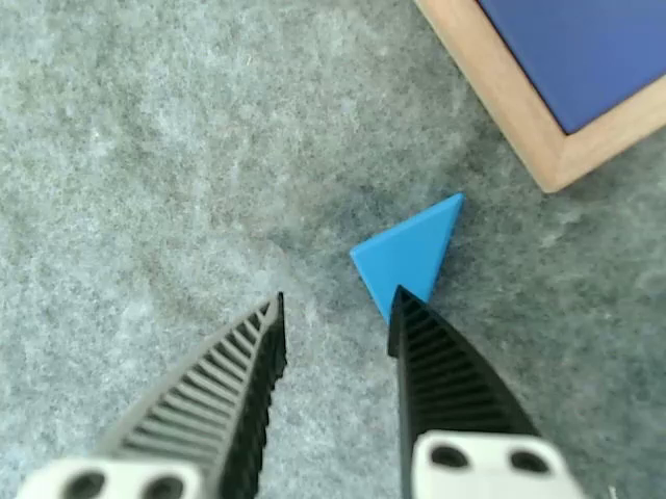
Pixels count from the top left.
How far is the spot at (x=286, y=330) from where the picture was taken? Measure in millimetres. Roughly is fine.
148 mm
How far is the spot at (x=71, y=49) from where the picture was taken? Measure in millimetres. Roughly is fine.
150 mm
How far is the spot at (x=519, y=86) from where the picture was taken? Measure in millimetres. Roughly is fine.
120 mm
How far is the spot at (x=283, y=254) from where the picture was taken? Measure in millimetres. Roughly is fine.
146 mm
